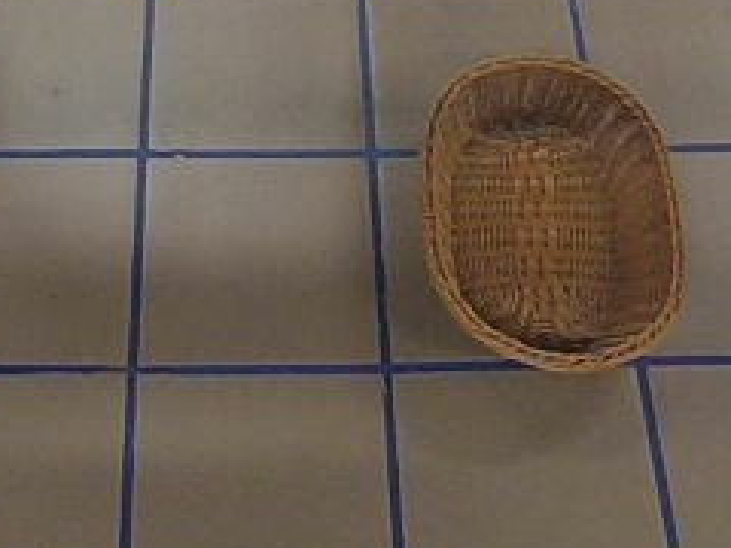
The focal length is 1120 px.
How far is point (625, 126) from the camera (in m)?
1.13
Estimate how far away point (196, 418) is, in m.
1.04
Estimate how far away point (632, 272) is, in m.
1.08
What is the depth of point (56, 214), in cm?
115.1
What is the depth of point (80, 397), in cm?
105.3
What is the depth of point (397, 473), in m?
1.01
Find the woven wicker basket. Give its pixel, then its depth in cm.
(552, 184), 114.1 cm
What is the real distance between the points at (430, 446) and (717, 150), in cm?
45.7
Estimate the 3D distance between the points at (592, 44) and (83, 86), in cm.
56.9
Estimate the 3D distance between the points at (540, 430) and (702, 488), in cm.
14.8
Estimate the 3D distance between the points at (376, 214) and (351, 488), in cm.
28.5
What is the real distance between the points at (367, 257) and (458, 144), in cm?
15.6
